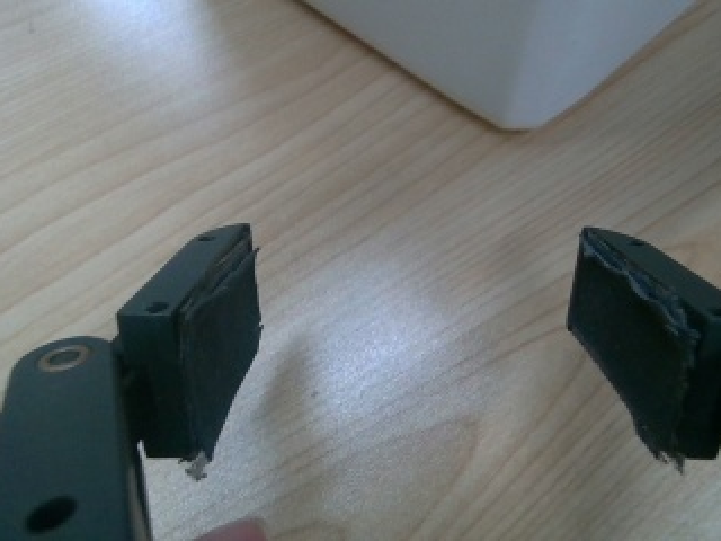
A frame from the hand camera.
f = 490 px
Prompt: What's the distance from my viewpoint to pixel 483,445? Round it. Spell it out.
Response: Eleven centimetres.

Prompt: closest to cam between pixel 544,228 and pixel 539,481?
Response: Pixel 539,481.

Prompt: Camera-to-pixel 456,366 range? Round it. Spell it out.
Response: Twelve centimetres.

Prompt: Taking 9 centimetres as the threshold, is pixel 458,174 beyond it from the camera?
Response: Yes.

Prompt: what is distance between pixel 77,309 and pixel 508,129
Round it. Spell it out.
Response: Fourteen centimetres.

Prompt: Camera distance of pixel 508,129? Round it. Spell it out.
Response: Sixteen centimetres.

